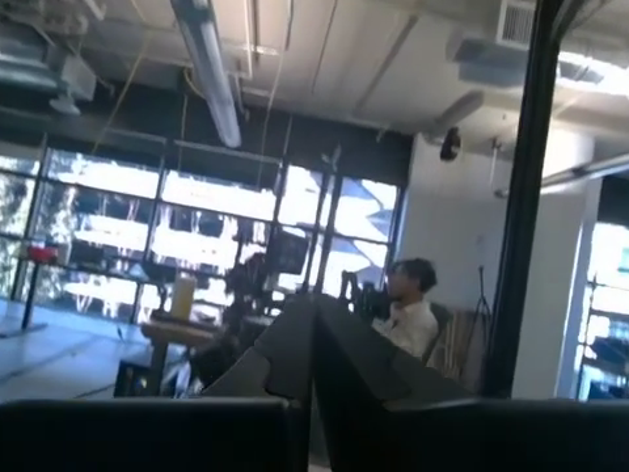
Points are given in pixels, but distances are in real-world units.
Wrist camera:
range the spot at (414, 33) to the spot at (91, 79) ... 11.1 ft
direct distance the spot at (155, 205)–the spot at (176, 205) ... 0.7 ft
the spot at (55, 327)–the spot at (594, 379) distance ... 17.2 ft
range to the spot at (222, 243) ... 14.2 ft
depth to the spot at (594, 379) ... 13.3 ft
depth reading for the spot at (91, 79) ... 14.3 ft
